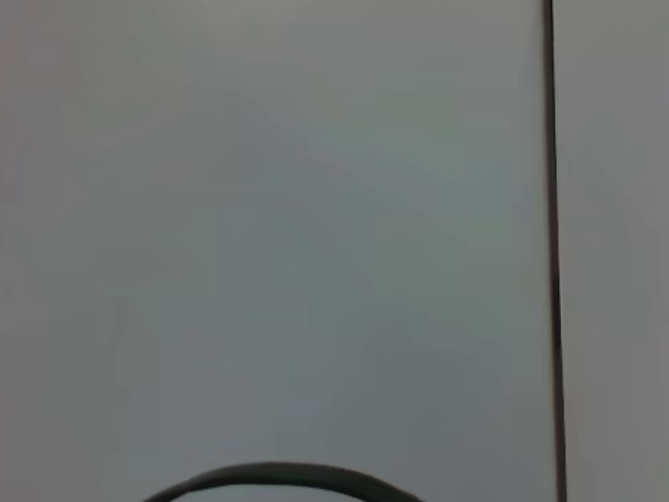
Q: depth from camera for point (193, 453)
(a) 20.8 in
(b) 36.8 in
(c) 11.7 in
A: a
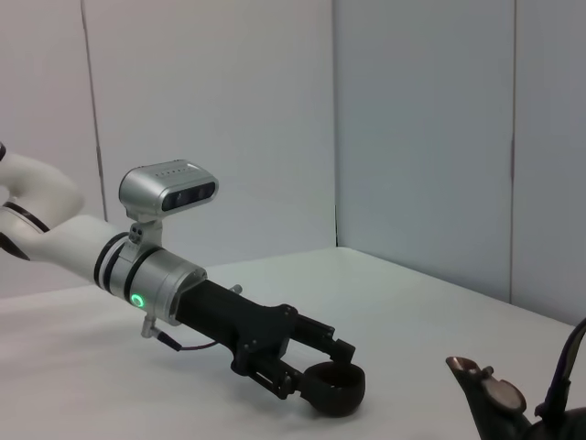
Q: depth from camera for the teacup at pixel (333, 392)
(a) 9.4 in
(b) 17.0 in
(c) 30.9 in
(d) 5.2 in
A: b
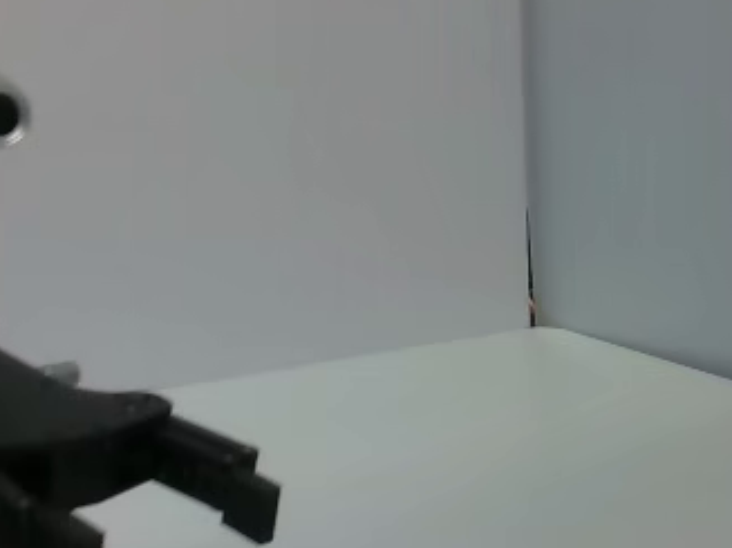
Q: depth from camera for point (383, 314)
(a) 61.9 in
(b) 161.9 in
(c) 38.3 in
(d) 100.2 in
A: c
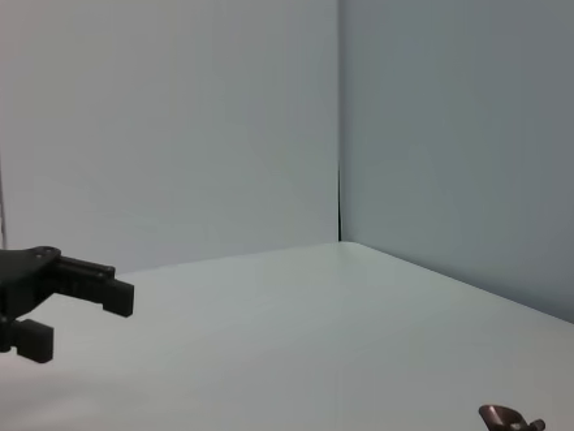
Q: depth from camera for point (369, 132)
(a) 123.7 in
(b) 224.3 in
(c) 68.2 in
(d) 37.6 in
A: d
